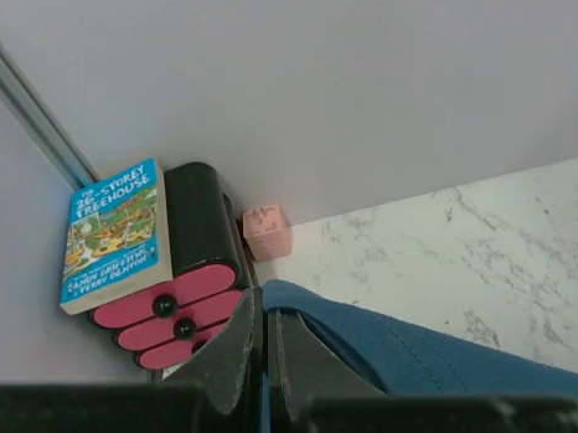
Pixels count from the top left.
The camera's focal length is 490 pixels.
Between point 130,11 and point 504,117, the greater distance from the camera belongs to point 504,117.
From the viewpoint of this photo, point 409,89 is sixty-five centimetres away.
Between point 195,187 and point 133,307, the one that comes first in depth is point 133,307.
